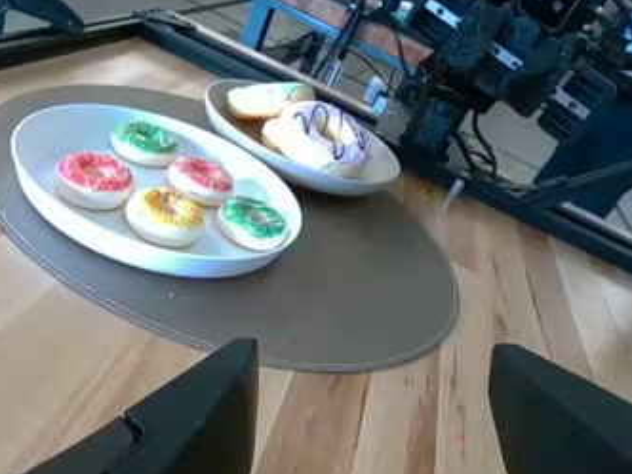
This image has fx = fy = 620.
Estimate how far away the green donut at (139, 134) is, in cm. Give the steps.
True size ≈ 4.5 cm
Edges: (121, 124), (174, 150)
Size in the image = √((174 − 121)² + (150 − 124)²) = 59 px
Depth = focal length × true size ÷ size in the image = 620 × 4.5 ÷ 59 = 47.3 cm
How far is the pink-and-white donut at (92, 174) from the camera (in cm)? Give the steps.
True size ≈ 4.6 cm
Edges: (58, 179), (132, 179)
Size in the image = 132 − 58 = 74 px
Depth = focal length × true size ÷ size in the image = 620 × 4.6 ÷ 74 = 38.5 cm
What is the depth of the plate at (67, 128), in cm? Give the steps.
True size ≈ 19.4 cm
Edges: (13, 146), (294, 240)
Size in the image = √((294 − 13)² + (240 − 146)²) = 296 px
Depth = focal length × true size ÷ size in the image = 620 × 19.4 ÷ 296 = 40.6 cm
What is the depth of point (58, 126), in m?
0.441
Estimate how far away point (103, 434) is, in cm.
6.9
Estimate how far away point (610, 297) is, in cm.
67.5
